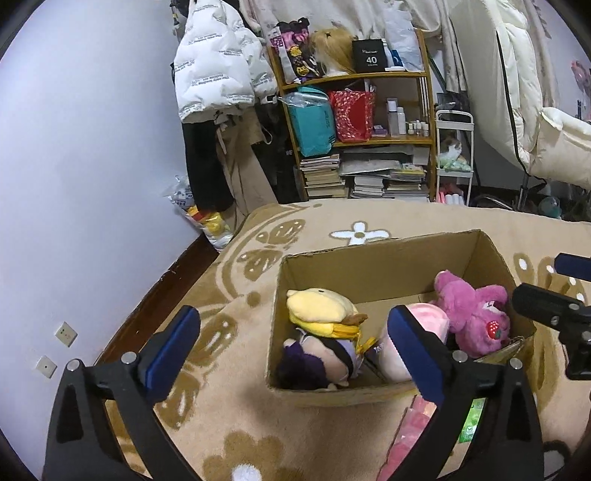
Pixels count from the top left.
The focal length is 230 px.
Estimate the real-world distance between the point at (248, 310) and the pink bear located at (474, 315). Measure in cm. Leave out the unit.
30.2
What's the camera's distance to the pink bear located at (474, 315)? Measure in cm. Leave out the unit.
16.1
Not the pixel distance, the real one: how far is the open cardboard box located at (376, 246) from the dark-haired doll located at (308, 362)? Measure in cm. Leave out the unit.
13.6
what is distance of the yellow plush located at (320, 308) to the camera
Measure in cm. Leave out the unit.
20.5
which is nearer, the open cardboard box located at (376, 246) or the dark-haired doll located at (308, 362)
dark-haired doll
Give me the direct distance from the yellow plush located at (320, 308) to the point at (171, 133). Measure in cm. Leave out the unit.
124.4
